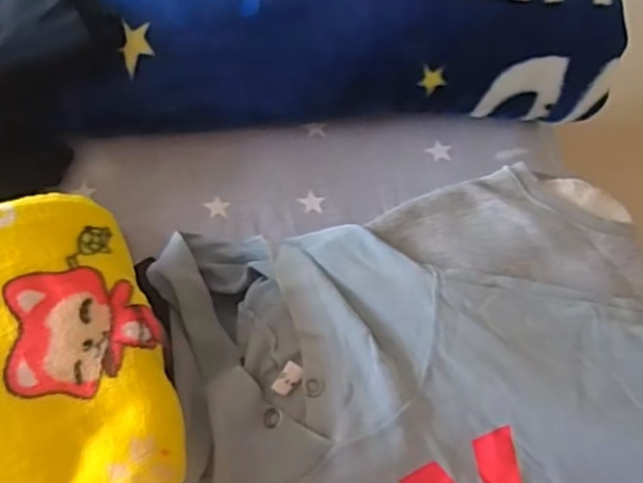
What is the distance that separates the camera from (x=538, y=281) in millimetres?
568

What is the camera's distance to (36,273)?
0.498m

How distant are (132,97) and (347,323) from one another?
0.395 metres

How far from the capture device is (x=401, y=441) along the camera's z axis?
488 mm

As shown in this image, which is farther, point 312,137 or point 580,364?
point 312,137

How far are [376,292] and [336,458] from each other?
139 millimetres

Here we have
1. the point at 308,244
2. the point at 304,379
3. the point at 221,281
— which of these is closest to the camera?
the point at 304,379

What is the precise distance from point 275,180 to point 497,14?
0.300m

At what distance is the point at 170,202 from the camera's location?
0.756m

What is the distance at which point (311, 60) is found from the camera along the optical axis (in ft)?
2.363

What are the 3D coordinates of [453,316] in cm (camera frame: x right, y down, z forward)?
(10.7, 6.1, 53.3)

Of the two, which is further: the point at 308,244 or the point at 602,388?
the point at 308,244

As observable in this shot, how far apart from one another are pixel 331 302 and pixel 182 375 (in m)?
0.155

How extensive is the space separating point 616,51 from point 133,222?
1.858 ft

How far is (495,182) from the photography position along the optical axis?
2.003ft

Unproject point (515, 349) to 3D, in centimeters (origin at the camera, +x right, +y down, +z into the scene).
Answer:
(15.4, 8.5, 52.2)

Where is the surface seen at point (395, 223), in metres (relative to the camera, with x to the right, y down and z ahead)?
(0.066, -0.016, 0.591)

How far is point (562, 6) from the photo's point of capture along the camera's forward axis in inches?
27.67

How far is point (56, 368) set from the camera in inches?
18.47

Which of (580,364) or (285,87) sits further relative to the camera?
(285,87)

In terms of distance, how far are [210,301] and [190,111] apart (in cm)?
25.1

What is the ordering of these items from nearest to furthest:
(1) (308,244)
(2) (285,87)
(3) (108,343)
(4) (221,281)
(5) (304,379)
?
(3) (108,343) < (5) (304,379) < (1) (308,244) < (4) (221,281) < (2) (285,87)

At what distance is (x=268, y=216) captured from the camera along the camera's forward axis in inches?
28.93
